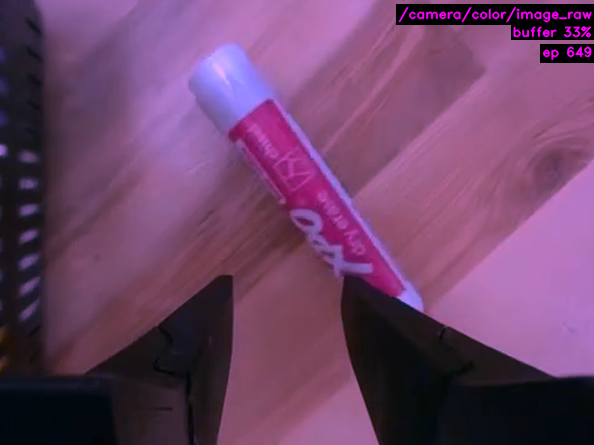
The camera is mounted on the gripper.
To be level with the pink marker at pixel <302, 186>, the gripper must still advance 0.4 inches.
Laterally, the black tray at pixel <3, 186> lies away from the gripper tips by 2.8 inches to the left.
